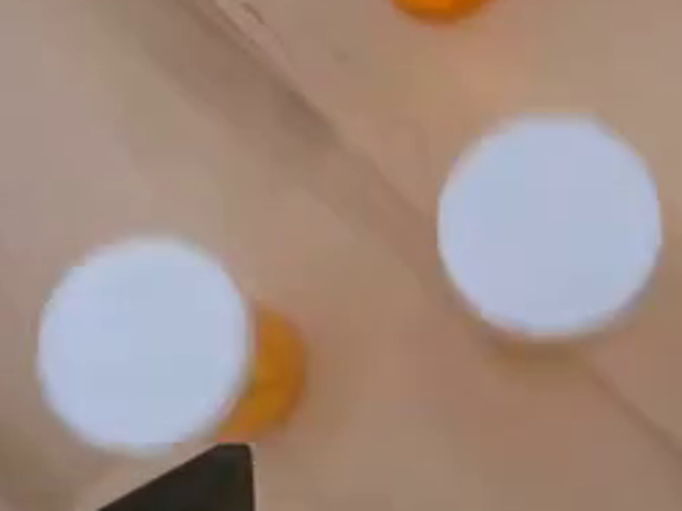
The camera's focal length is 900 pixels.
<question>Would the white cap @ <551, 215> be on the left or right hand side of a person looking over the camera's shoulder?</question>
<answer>right</answer>
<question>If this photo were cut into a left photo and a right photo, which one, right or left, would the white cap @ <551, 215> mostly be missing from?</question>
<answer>left</answer>
